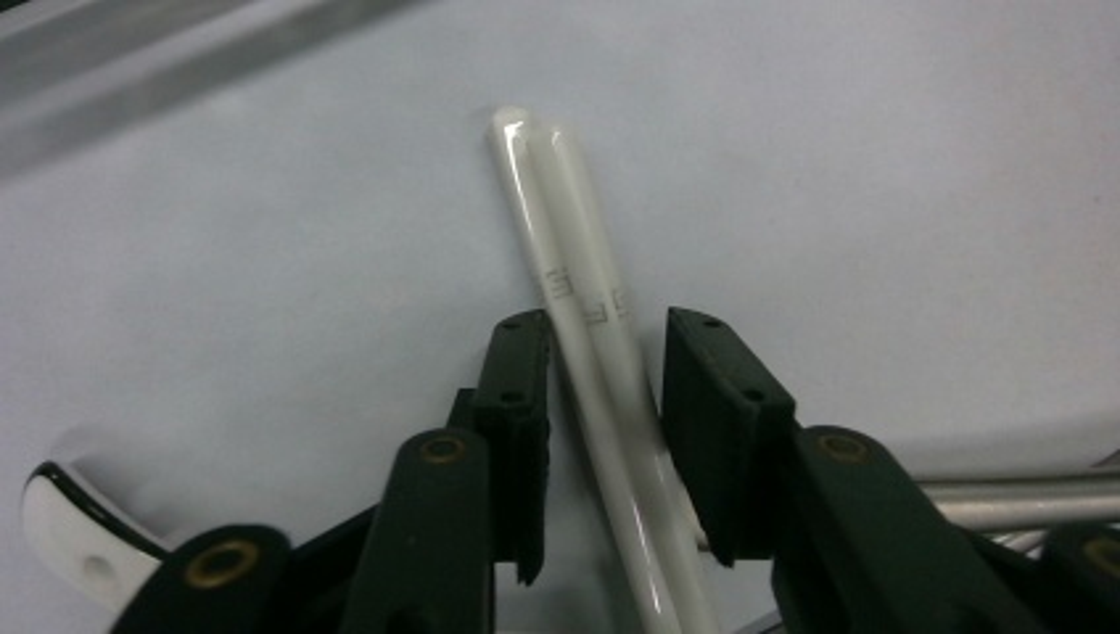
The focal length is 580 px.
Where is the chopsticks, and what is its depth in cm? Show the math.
Location: (569, 225)
Opposite edges: (572, 381), (640, 360)
Apparent size = √((640 - 572)² + (381 - 360)²) = 71 px
Physical size ≈ 1.2 cm
Depth = focal length × physical size / apparent size = 580 × 1.2 / 71 = 9.8 cm
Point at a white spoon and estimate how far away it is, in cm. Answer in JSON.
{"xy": [62, 508], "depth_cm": 9.6}
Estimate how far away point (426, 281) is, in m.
0.107
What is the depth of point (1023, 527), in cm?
10.4
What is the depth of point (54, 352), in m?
0.097
